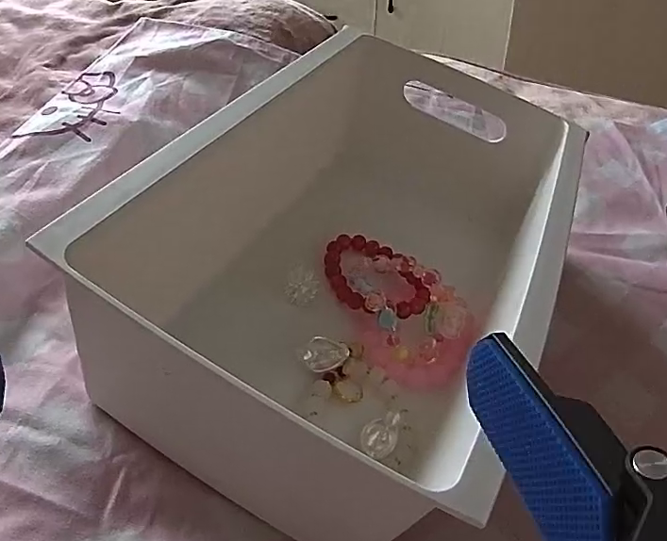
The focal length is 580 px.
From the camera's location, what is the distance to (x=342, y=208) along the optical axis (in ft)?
1.326

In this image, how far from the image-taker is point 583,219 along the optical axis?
43.7 cm

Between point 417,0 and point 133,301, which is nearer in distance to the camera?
point 133,301

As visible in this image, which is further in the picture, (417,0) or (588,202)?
(417,0)

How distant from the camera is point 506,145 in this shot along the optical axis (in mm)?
391

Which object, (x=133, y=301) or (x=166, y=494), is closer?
(x=166, y=494)

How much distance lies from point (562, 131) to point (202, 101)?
0.292 m

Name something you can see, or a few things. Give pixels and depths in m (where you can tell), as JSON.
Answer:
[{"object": "pink bracelet", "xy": [413, 355]}, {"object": "red bead bracelet", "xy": [380, 275]}, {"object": "white plastic bin", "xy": [130, 228], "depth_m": 0.229}]

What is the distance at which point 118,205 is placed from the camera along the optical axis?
215mm

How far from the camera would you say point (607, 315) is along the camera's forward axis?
0.363 m

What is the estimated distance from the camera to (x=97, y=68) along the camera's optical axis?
46.0 centimetres

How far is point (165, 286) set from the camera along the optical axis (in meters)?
0.287

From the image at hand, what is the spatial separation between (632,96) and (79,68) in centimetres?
102.2

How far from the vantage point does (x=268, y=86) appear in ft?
1.001

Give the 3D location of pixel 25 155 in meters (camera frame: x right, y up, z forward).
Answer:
(-0.208, 0.074, 0.349)

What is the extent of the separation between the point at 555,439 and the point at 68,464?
21.6cm

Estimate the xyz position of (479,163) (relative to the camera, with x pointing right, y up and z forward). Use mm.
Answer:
(107, 74, 406)

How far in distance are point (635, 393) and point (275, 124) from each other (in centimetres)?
27.0
